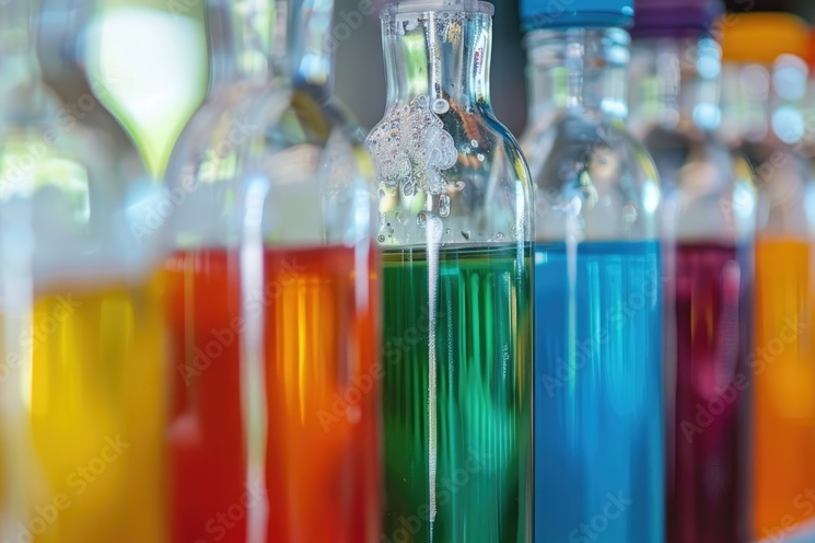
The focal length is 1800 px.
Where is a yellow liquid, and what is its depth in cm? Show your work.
Pixel: (792, 385)
Opposite edges: (790, 528), (792, 241)
Apparent size = √((792 - 790)² + (528 - 241)²) = 287 px
Physical size ≈ 12.2 cm
Distance from the camera = focal length × physical size / apparent size = 1800 × 12.2 / 287 = 76.5 cm
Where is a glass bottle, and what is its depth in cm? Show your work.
Pixel: (787, 276)
Opposite edges: (769, 13), (800, 521)
Apparent size = √((800 - 769)² + (521 - 13)²) = 509 px
Physical size ≈ 21.8 cm
Distance from the camera = focal length × physical size / apparent size = 1800 × 21.8 / 509 = 77.1 cm
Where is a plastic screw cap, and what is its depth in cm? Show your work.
Pixel: (763, 37)
Opposite edges: (721, 38), (808, 35)
Apparent size = √((808 - 721)² + (38 - 35)²) = 87 px
Physical size ≈ 3.7 cm
Distance from the camera = focal length × physical size / apparent size = 1800 × 3.7 / 87 = 76.6 cm
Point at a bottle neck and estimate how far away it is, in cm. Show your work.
Pixel: (438, 58)
Opposite edges: (383, 48), (488, 67)
Apparent size = √((488 - 383)² + (67 - 48)²) = 107 px
Physical size ≈ 3.4 cm
Distance from the camera = focal length × physical size / apparent size = 1800 × 3.4 / 107 = 57.2 cm
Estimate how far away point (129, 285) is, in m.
0.55
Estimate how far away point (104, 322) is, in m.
0.54
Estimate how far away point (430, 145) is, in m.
0.57
